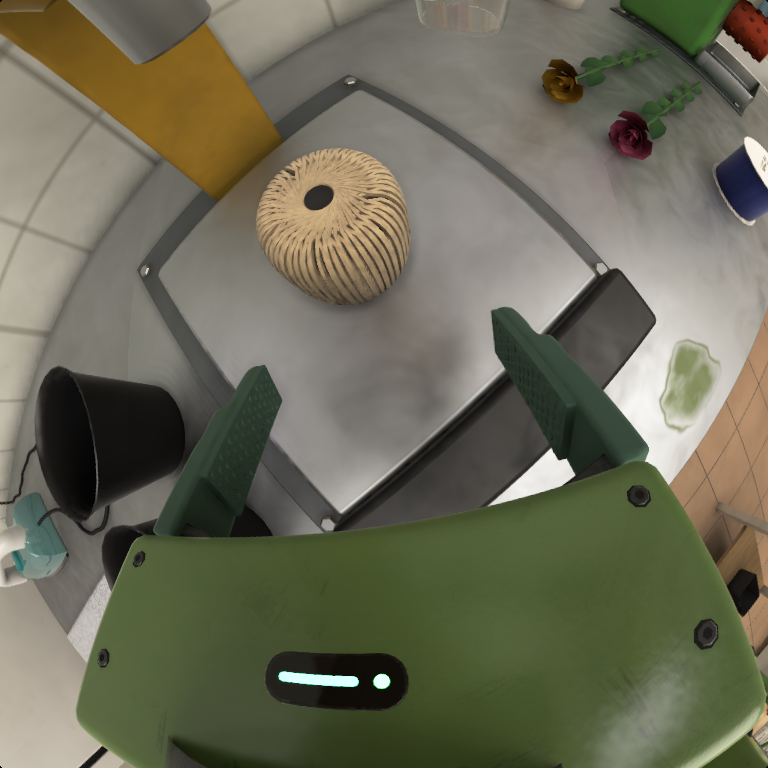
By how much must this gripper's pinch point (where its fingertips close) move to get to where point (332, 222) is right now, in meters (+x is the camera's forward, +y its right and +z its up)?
(-0.021, -0.019, 0.056)

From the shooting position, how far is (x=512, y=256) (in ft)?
0.602

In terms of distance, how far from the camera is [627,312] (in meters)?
0.164

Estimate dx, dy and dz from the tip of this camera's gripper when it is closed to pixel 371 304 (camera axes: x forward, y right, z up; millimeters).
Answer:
(49, -5, 37)

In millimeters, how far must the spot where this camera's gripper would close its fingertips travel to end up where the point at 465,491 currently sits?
94

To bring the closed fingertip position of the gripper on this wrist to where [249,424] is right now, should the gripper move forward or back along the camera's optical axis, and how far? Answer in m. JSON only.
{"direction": "back", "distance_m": 0.024}

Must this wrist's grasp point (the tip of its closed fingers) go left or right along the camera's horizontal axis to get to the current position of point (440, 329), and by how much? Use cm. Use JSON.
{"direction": "right", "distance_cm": 3.6}

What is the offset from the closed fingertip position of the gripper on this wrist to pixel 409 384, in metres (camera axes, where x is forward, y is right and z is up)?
(0.046, 0.017, -0.012)

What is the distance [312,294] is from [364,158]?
0.244 ft

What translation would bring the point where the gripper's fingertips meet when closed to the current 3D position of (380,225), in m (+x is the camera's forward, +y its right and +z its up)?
(-0.020, 0.001, 0.055)

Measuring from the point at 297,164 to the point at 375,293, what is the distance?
0.080 metres

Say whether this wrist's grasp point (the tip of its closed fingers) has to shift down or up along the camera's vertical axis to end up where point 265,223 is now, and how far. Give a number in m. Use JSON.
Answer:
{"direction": "up", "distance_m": 0.061}

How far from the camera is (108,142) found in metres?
0.195

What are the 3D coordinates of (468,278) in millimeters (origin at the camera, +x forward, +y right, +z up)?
(187, 51, 64)

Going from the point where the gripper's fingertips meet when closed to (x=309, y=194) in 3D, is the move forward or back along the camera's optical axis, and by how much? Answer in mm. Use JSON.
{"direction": "back", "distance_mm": 19}

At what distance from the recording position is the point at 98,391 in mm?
169

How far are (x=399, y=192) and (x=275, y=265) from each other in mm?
67

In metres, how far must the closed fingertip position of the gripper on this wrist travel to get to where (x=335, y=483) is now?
0.094

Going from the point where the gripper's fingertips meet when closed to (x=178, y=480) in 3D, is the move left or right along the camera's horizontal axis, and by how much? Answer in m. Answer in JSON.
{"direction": "left", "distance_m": 0.064}

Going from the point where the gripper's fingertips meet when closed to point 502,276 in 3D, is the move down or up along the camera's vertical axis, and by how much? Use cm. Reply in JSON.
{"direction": "up", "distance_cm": 5.4}
